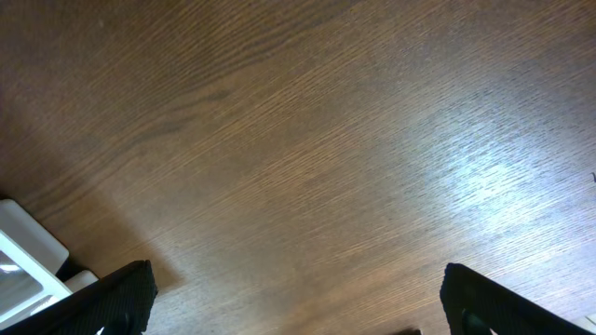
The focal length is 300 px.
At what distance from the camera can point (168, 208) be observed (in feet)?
0.958

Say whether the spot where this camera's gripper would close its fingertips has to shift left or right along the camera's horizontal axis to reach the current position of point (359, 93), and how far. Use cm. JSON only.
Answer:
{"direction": "right", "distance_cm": 5.0}

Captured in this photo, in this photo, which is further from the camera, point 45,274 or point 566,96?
point 45,274

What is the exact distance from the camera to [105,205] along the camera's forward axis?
0.296m

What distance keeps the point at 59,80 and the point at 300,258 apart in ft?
0.871

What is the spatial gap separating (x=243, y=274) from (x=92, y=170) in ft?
0.587

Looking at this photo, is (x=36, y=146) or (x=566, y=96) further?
(x=36, y=146)

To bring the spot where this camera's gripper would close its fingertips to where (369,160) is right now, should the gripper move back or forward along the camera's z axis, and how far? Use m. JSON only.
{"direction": "forward", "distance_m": 0.162}

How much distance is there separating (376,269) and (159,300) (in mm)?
245

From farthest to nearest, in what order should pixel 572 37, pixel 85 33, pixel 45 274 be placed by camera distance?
pixel 45 274, pixel 85 33, pixel 572 37

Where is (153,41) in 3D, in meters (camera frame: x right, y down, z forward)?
(-0.109, -0.096, 0.231)

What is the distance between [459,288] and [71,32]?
29.9cm

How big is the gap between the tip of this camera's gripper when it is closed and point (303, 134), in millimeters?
169

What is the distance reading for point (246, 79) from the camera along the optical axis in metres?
0.237

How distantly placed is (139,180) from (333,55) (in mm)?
208

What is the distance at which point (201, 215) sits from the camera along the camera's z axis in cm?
29.2

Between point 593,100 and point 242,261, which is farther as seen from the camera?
point 242,261

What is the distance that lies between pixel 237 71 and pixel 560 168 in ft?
0.905

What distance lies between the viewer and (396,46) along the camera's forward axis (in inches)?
8.65

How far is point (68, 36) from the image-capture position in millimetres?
234

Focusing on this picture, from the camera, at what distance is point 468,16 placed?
20.8 centimetres

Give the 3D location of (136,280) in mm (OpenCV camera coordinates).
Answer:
(-45, 32, 85)

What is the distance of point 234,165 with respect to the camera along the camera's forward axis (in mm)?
268

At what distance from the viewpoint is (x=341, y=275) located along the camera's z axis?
1.016 feet

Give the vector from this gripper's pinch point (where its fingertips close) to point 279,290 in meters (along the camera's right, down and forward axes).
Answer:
(-0.016, 0.099, 0.229)

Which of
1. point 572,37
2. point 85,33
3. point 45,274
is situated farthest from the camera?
point 45,274

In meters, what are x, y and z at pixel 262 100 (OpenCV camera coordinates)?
(-0.027, -0.053, 0.243)
